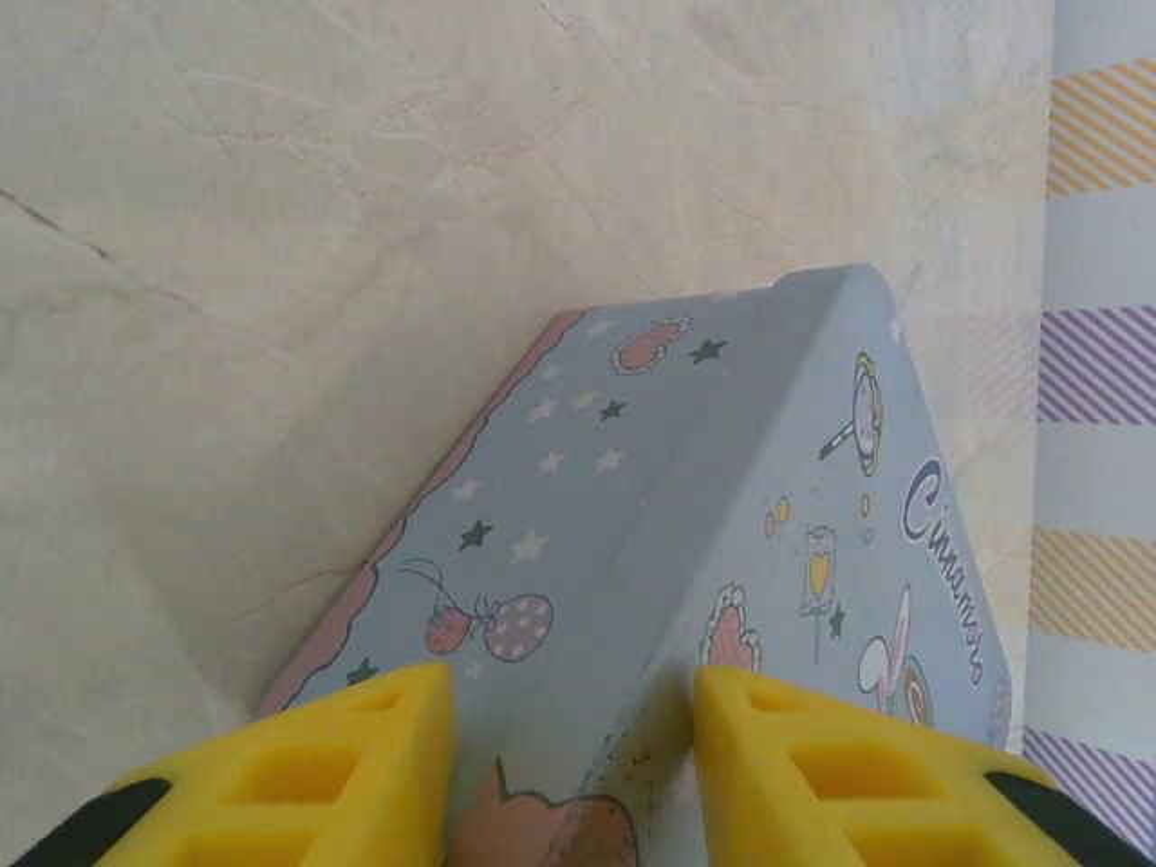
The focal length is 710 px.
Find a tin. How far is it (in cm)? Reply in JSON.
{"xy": [723, 470], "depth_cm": 10.4}
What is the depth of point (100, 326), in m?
0.109
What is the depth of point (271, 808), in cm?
5.9
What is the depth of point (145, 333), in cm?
11.4
